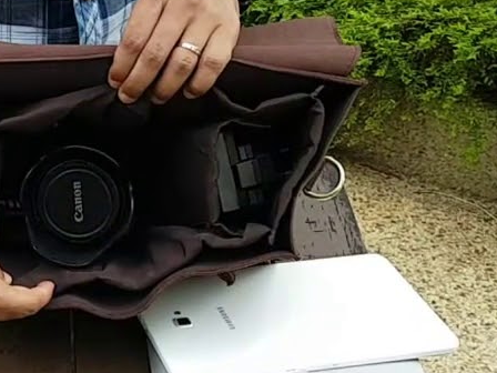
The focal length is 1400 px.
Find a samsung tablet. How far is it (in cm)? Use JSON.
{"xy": [292, 320], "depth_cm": 113.6}
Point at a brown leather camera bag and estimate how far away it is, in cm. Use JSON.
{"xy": [146, 141], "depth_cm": 116.1}
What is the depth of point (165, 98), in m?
1.091
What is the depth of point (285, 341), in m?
1.115
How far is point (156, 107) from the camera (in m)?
1.118
